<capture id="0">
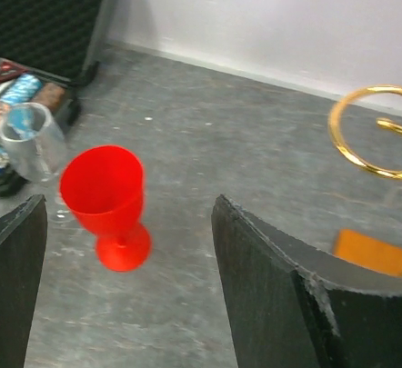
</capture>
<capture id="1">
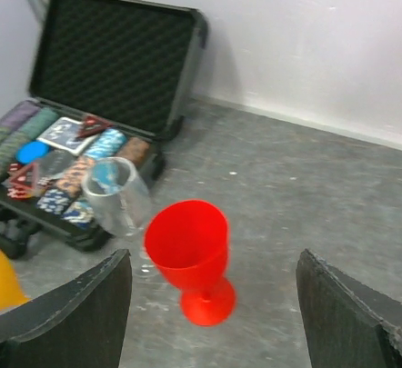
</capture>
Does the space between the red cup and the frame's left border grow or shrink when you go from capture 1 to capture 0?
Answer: Shrink.
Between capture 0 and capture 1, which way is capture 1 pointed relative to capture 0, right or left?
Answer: Left.
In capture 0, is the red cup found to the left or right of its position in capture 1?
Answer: Left.
